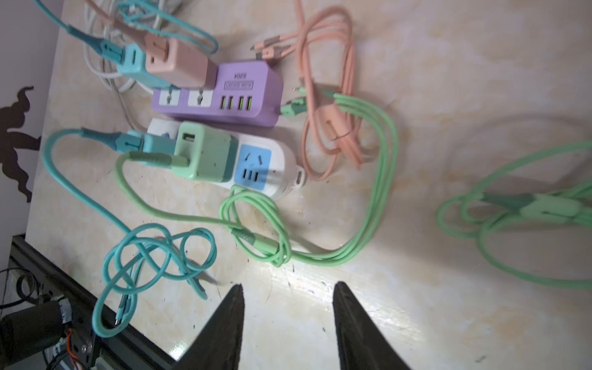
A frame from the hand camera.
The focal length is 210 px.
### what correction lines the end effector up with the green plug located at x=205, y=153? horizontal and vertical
2.4 inches left, then 1.2 inches up.

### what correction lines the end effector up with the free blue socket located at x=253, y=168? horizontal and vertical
1.1 inches left, then 0.4 inches up.

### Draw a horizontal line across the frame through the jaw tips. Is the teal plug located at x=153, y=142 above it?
Yes.

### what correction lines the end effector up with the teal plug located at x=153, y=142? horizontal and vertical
4.4 inches left, then 1.3 inches up.

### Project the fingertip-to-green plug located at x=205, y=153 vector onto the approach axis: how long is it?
Approximately 3.5 inches.

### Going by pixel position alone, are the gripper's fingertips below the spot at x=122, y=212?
Yes.

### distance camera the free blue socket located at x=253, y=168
Approximately 7.3 inches.

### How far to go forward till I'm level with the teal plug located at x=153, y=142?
Approximately 4.2 inches.

